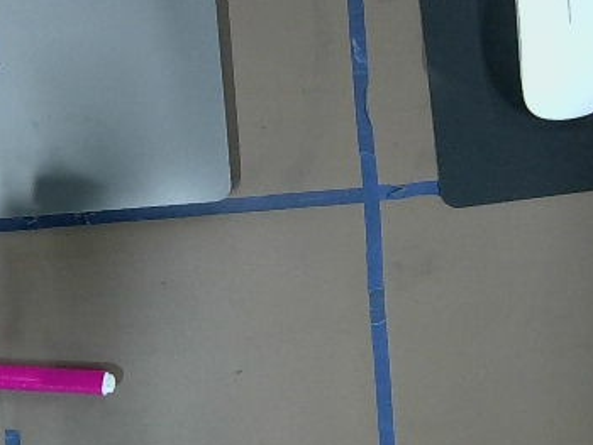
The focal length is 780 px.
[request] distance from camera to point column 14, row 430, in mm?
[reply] ~523 millimeters
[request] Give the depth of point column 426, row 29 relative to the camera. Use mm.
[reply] ~488 millimeters
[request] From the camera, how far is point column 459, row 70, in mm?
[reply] ~491 millimeters
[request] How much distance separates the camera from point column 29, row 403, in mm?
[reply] ~521 millimeters
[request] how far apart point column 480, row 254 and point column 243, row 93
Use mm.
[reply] ~184 millimeters
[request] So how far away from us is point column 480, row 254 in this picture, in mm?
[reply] ~507 millimeters
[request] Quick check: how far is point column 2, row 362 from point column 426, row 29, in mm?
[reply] ~349 millimeters
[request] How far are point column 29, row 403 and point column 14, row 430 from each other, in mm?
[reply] ~22 millimeters
